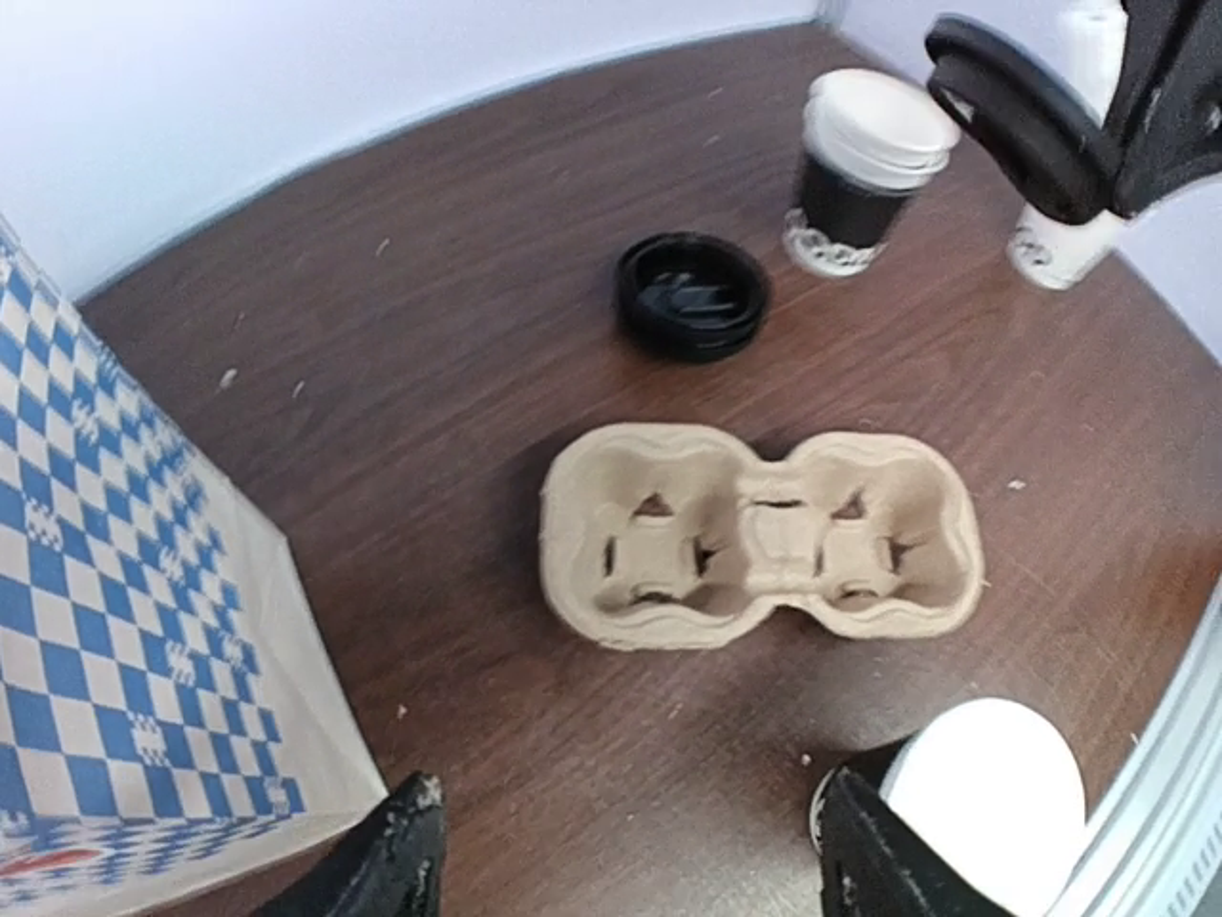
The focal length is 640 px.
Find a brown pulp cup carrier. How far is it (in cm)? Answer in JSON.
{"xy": [680, 535], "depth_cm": 32.7}
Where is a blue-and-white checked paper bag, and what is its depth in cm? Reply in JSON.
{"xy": [184, 749], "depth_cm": 11.7}
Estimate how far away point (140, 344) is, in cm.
35.7
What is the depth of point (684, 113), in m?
0.500
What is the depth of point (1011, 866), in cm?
16.6
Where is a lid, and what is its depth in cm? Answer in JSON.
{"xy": [690, 287], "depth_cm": 37.3}
